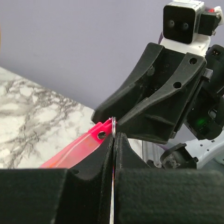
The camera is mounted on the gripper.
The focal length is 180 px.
Which is more close to camera, the spot at (37, 90) or the pink key at (83, 145)?
=> The pink key at (83, 145).
how far away is the spot at (133, 34) from the camera in this shot
Give it in inches.
=> 23.7 inches.
the depth at the spot at (199, 24)? Give it in inches.
=> 7.8 inches.
How far does the camera sit from the spot at (133, 42)? Give it in inches.
=> 24.2 inches.
Taking 3 inches as the threshold, is the spot at (152, 119) beyond it from the camera? (Y/N)
=> Y.
So is the spot at (107, 73) further from the camera than 56 inches, would you say? (Y/N)
=> N.
